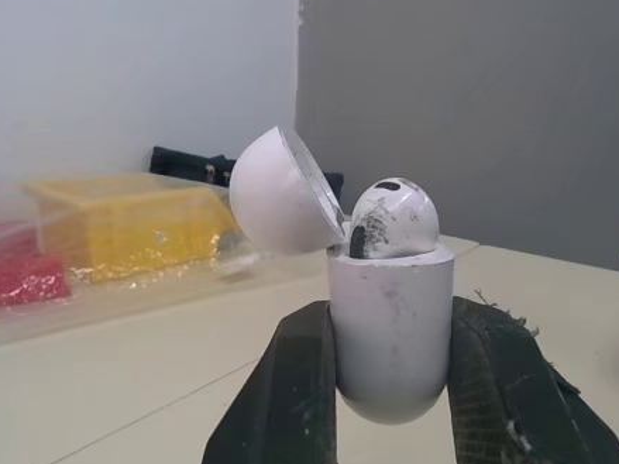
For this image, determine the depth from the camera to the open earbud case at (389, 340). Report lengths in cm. 8.1cm, roughly.
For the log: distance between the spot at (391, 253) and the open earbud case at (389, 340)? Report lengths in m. Roughly 0.013m.
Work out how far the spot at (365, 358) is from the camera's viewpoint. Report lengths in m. I'd estimate 0.083m.
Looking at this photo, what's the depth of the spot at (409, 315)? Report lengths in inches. It's 3.2in away.
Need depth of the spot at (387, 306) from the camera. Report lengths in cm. That's 8.0cm.
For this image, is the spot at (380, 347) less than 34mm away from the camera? no
